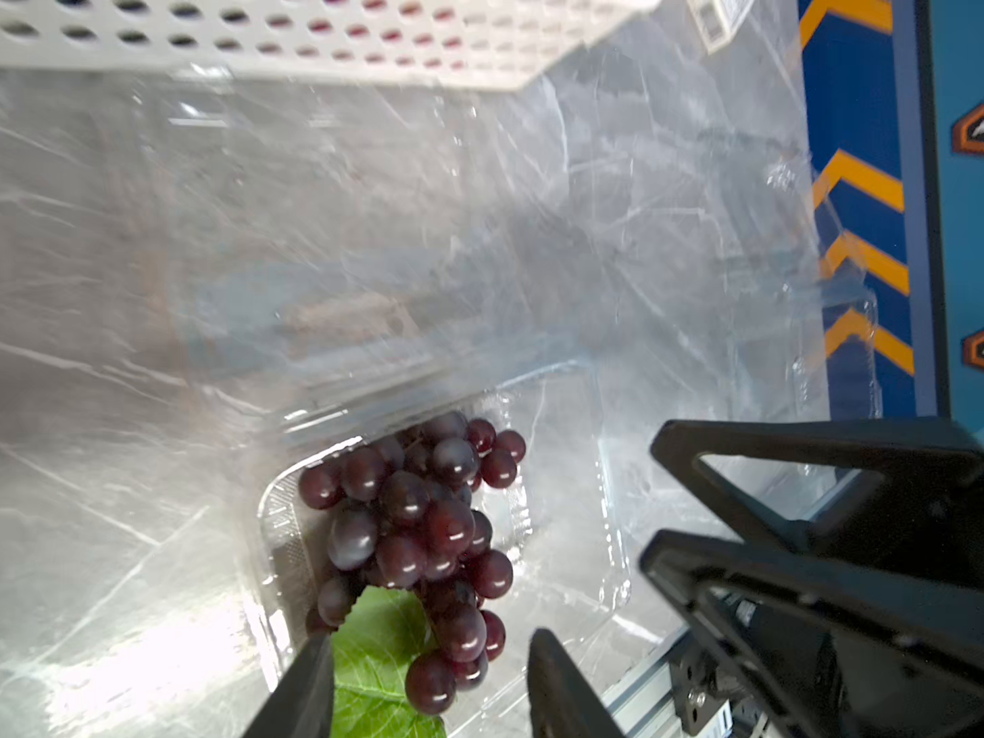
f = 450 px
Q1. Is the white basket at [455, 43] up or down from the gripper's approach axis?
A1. up

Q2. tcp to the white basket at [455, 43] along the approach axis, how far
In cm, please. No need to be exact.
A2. about 16 centimetres

